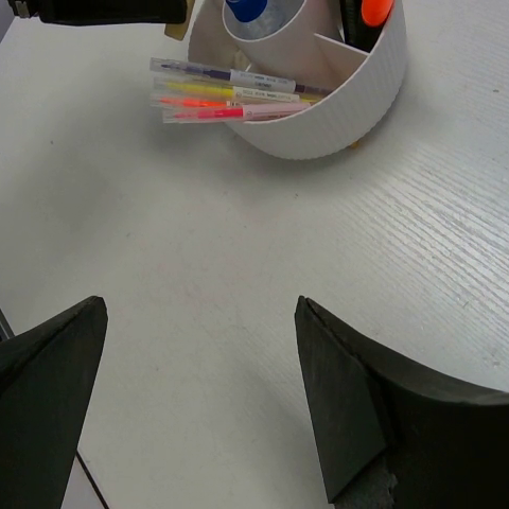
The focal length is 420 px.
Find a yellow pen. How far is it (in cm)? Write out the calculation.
Location: (190, 87)
Edges: (154, 82), (290, 101)
Size in the image = √((290 - 154)² + (101 - 82)²) = 137 px
Real size ≈ 9.3 cm
Depth = focal length × real size / size in the image = 420 × 9.3 / 137 = 28.5 cm
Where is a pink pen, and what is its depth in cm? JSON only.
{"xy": [249, 111], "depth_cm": 27.5}
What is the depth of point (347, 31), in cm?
29.0
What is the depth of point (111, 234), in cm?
45.9
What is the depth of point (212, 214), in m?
0.396
